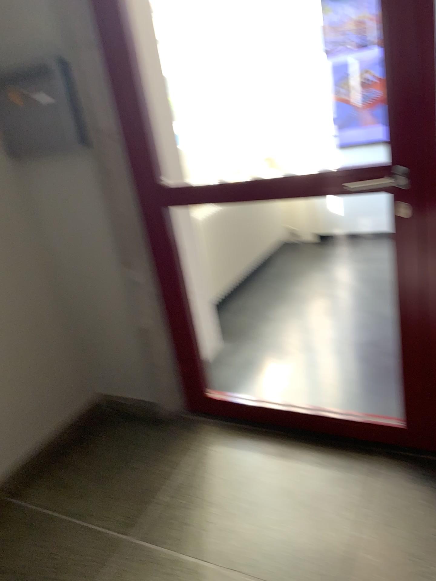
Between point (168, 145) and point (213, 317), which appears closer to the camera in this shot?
point (168, 145)

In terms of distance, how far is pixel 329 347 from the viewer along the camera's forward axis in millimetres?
2709

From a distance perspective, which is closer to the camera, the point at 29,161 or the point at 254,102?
the point at 29,161

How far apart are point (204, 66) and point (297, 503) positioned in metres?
3.41

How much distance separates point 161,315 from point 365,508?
1.11 meters

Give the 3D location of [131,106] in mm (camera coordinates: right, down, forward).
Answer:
(-334, -699, 1864)

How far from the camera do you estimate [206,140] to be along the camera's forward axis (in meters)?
3.98

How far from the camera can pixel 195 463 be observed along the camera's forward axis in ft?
6.63

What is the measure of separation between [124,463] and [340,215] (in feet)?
10.1

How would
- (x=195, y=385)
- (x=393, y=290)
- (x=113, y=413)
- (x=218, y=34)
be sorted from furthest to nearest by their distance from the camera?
(x=218, y=34), (x=113, y=413), (x=195, y=385), (x=393, y=290)

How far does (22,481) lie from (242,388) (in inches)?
42.8

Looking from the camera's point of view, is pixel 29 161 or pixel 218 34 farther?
pixel 218 34

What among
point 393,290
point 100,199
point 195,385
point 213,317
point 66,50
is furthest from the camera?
point 213,317

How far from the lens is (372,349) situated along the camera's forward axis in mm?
2598

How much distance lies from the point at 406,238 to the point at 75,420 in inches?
70.0

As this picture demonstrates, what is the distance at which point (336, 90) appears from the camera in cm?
395

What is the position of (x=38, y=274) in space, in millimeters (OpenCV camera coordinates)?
(-823, -65, 2217)

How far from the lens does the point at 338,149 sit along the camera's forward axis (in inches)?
162

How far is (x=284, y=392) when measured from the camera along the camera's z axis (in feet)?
7.79

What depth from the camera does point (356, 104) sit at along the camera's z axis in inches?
154

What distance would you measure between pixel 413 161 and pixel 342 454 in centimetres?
114

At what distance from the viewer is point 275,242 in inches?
172

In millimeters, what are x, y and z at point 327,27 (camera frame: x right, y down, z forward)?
(849, -2054, 3812)
